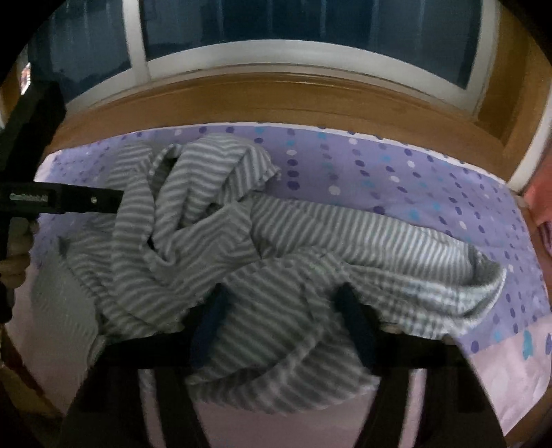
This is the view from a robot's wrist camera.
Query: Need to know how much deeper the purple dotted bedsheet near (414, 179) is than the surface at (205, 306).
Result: 0.118 m
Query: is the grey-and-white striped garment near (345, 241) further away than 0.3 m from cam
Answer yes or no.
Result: no
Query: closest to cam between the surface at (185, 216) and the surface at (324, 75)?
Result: the surface at (185, 216)
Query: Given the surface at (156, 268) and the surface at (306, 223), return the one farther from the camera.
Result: the surface at (306, 223)
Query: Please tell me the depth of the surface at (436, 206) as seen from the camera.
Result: 0.188 m
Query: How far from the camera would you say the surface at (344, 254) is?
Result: 0.145 m
